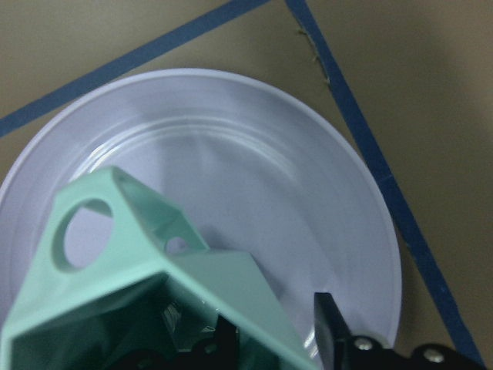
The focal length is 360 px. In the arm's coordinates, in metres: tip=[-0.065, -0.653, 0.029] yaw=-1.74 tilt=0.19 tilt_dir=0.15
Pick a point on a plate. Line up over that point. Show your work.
Plate: pixel (269, 183)
Where the gripper would land: (276, 314)
Offset right in the picture ~ -0.002 m
Offset up in the picture ~ 0.060 m
Picture right, in the arm's axes = (cos(yaw), sin(yaw)) = (cos(-1.74), sin(-1.74)) = (-0.168, -0.986)
Picture up, in the arm's axes = (-sin(yaw), cos(yaw)) = (0.986, -0.168)
Move = offset right * picture right + offset up * picture up = -0.002 * (-0.168, -0.986) + 0.060 * (0.986, -0.168) = (0.059, -0.008) m
New position = tip + move = (-0.065, -0.653) + (0.059, -0.008) = (-0.006, -0.661) m
Distance to move = sqrt(0.059**2 + (-0.008)**2) = 0.060 m
Lined up before moving (within 0.02 m)? 0.060 >= 0.02, so no
